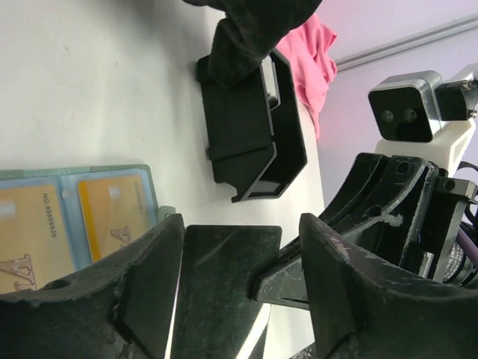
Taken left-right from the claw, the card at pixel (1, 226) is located 12 cm left.
